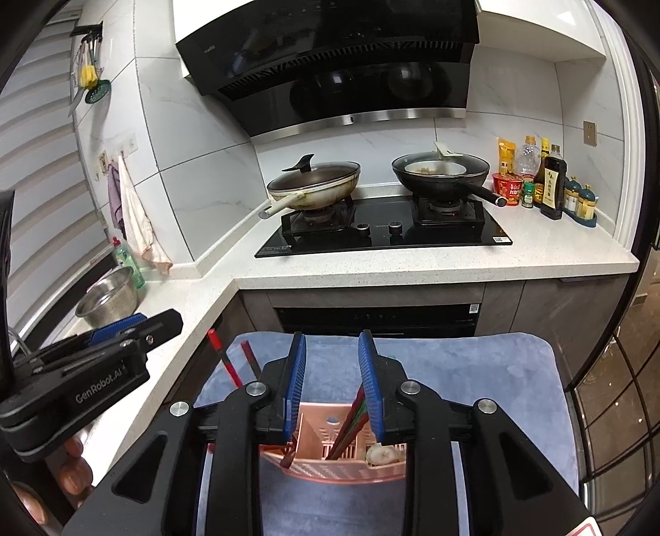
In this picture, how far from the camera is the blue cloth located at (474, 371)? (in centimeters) The blue cloth located at (474, 371) is at a depth of 37.1 centimeters.
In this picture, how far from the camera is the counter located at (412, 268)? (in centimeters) The counter located at (412, 268) is at a depth of 56.6 centimeters.
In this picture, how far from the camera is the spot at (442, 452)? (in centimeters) The spot at (442, 452) is at a depth of 5.0 centimeters.
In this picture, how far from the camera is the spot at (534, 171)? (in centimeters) The spot at (534, 171) is at a depth of 71.4 centimeters.
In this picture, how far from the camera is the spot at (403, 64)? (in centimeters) The spot at (403, 64) is at a depth of 59.1 centimeters.
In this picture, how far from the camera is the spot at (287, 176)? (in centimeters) The spot at (287, 176) is at a depth of 83.1 centimeters.
